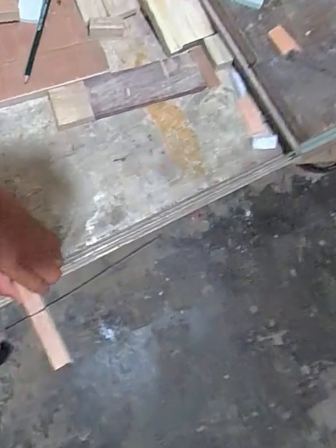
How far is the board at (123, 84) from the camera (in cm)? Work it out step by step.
Edge pixels: (53, 112), (212, 64)
Actual size ≈ 21.3 cm
Size in the image = √((212 - 53)² + (112 - 64)²) = 166 px
Focal length ≈ 380 px
Depth = focal length · actual size / size in the image = 380 · 21.3 / 166 = 48.8 cm
